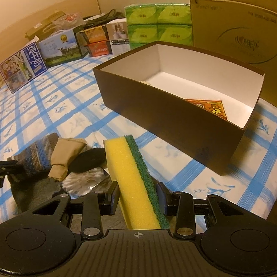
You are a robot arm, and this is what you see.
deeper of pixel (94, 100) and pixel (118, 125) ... pixel (94, 100)
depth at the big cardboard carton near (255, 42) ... 11.1 inches
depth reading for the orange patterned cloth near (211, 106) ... 14.5 inches
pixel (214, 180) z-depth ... 9.8 inches
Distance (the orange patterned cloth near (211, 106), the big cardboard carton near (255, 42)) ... 9.3 inches
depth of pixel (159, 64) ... 19.8 inches
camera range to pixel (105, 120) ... 15.4 inches
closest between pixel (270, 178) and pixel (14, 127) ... pixel (270, 178)
